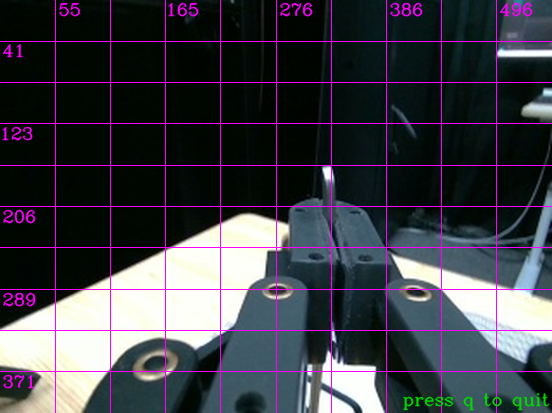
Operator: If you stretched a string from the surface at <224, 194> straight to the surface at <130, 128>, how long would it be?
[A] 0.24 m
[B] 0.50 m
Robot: B
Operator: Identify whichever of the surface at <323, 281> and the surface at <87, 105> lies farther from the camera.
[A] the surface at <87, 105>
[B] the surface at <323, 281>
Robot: A
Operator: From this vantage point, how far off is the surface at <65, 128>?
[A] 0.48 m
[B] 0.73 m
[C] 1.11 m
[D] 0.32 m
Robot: C
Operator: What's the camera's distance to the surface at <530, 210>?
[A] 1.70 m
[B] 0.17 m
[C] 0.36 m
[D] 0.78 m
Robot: A
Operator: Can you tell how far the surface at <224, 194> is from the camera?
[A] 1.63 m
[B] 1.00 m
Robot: A
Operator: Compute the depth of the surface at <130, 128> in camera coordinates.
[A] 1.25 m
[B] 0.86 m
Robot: A
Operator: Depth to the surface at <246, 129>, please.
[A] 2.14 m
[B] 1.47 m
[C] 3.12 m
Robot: B
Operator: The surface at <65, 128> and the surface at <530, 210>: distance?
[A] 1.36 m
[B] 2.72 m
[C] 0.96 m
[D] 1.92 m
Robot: D
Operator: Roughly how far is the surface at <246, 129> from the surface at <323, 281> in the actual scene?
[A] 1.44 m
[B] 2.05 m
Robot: A
